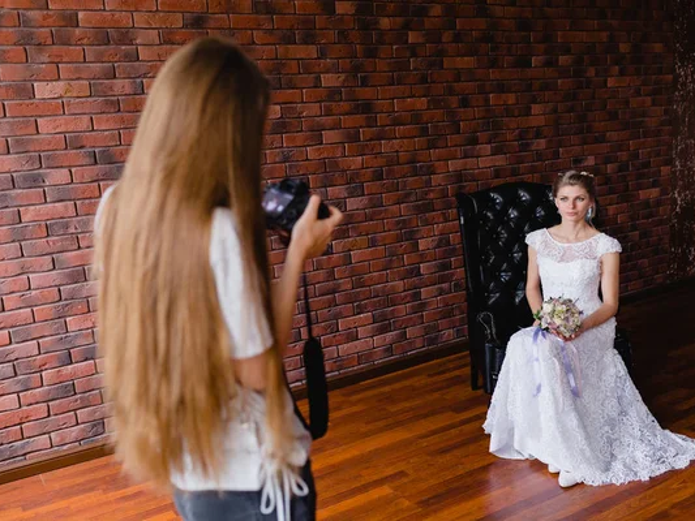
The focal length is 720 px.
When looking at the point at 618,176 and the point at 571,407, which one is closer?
the point at 571,407

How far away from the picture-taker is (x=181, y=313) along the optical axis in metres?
1.11

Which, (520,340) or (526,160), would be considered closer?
(520,340)

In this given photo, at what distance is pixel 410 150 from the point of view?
14.2 ft

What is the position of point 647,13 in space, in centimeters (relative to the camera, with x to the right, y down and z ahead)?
(221, -182, 527)

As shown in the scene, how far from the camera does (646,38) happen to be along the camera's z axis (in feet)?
17.4

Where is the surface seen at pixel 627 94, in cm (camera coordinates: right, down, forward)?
(207, -123, 528)

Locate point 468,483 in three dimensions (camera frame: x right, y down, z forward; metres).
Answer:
(0.51, 0.95, 3.03)

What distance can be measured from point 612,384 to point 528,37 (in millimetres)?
2489

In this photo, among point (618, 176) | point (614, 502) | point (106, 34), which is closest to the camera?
point (614, 502)

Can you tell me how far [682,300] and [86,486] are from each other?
14.7 ft

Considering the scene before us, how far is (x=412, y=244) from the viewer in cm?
445

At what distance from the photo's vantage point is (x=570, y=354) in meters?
3.15

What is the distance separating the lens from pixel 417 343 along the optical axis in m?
4.58

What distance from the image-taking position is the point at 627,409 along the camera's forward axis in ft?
10.8

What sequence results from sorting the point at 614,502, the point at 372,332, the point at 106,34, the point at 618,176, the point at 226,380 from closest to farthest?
the point at 226,380 < the point at 614,502 < the point at 106,34 < the point at 372,332 < the point at 618,176

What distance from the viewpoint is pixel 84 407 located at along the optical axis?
11.6 feet

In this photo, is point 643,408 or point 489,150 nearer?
point 643,408

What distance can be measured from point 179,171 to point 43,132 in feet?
8.14

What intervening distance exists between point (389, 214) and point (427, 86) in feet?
2.65

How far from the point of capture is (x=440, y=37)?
4.35m

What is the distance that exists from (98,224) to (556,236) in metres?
2.71

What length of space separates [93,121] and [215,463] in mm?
2569
